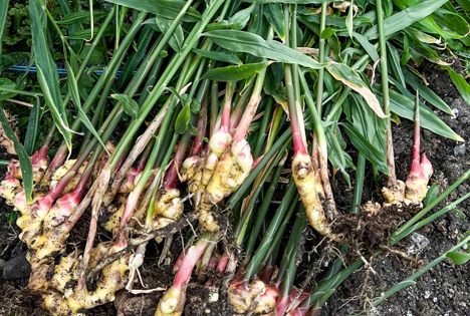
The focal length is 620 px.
The distance between the lens and the green leaf at (260, 47) is 0.952 m.
The distance from the camera to the yellow ginger root at (225, 182) is 0.913 m.
A straight line from the yellow ginger root at (225, 182) to the spot at (175, 177) would be 0.107 m long.
Taking depth into account, the green leaf at (260, 47) and the spot at (163, 260) are 0.365 m apart.
As far as I can tell, the spot at (398, 231) is 0.940 m from the camera.
